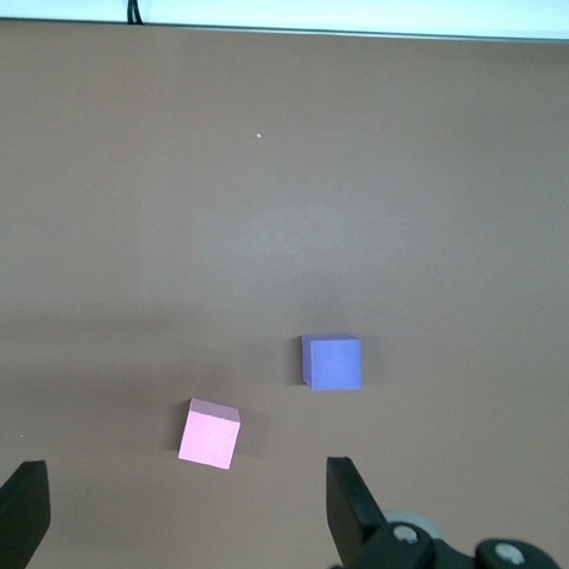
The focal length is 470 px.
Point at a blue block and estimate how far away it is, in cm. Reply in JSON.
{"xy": [331, 354], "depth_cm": 56.1}
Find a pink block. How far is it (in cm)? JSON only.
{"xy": [211, 427], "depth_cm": 56.8}
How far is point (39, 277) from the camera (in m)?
0.61
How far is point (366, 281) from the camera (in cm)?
61.8
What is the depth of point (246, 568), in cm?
63.3
